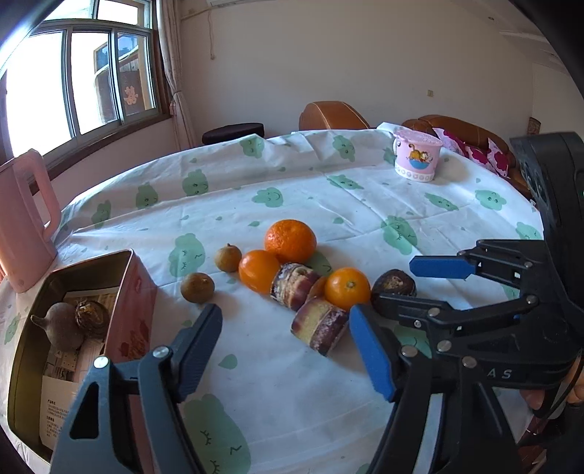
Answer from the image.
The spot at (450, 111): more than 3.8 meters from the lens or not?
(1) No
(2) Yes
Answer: (1)
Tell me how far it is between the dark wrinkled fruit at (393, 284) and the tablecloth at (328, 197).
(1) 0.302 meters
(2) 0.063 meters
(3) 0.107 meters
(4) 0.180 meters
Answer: (4)
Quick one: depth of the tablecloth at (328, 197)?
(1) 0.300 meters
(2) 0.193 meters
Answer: (1)
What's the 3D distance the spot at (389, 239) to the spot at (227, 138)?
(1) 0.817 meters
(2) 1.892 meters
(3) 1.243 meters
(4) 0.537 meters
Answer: (2)
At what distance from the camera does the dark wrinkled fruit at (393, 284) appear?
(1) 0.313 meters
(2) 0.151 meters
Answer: (2)
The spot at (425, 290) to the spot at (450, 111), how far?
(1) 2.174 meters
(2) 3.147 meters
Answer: (2)
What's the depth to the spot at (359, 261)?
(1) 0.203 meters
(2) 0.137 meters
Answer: (1)
